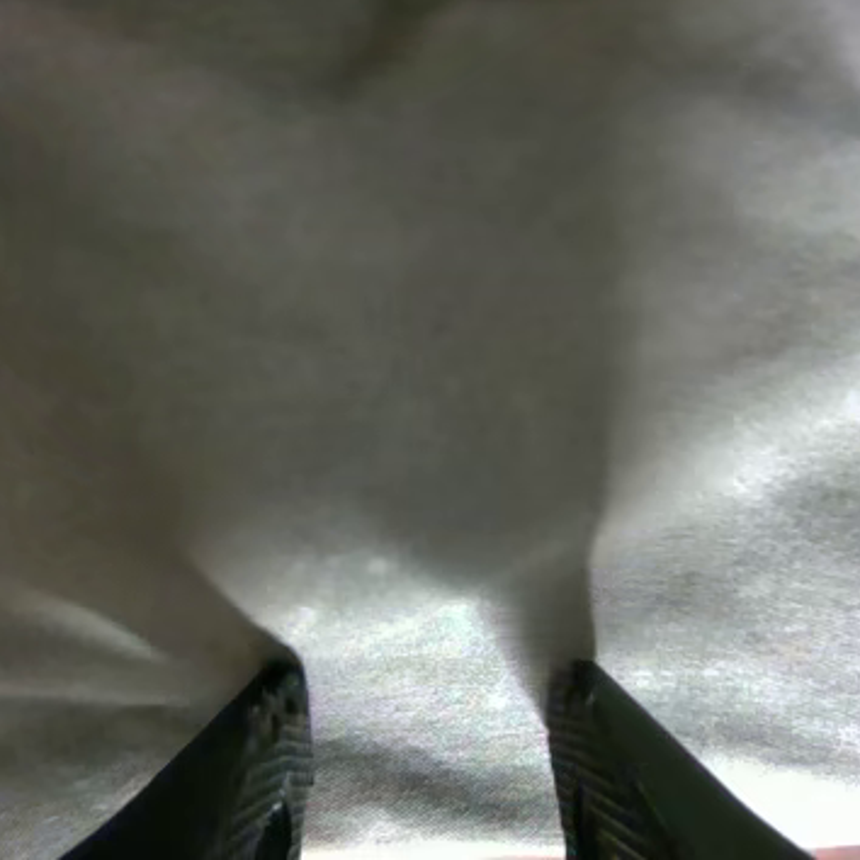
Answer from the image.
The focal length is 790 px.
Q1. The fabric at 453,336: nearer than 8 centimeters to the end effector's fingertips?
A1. Yes

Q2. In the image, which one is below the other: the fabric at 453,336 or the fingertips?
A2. The fingertips

